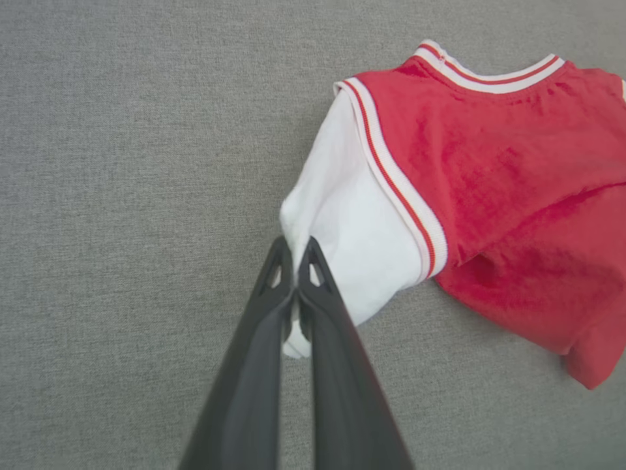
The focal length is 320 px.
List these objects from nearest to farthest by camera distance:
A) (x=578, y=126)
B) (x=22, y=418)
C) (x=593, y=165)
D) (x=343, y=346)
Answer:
(x=343, y=346), (x=22, y=418), (x=593, y=165), (x=578, y=126)

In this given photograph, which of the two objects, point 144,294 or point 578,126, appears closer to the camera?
point 144,294

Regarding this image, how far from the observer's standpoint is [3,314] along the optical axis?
14.6cm

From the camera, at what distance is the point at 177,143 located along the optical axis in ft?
0.600

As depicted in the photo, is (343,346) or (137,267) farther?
(137,267)

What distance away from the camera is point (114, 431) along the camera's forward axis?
6.04 inches

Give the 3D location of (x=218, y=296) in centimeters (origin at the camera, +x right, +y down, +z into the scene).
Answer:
(-5.3, 3.4, 17.5)

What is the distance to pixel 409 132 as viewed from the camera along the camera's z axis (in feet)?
0.641

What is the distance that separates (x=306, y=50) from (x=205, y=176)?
118 millimetres

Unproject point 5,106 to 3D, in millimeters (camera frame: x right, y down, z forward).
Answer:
(-180, -76, 163)

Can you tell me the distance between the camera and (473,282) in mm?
204

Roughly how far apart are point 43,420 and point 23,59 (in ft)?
0.682

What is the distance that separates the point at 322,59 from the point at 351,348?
21.3 cm

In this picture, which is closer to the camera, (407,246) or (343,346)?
(343,346)

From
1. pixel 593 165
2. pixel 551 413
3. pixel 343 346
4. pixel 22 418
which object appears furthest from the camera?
pixel 551 413

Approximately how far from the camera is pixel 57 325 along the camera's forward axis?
0.498 feet

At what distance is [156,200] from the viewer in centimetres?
17.4

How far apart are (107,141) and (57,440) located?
0.160m

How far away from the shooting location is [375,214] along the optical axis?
0.168 m

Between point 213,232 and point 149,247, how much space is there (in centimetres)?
3.6

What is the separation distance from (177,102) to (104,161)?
0.057 metres

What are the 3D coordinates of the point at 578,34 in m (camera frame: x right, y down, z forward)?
(0.258, -0.195, 0.311)

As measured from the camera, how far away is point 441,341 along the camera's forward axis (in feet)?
0.676
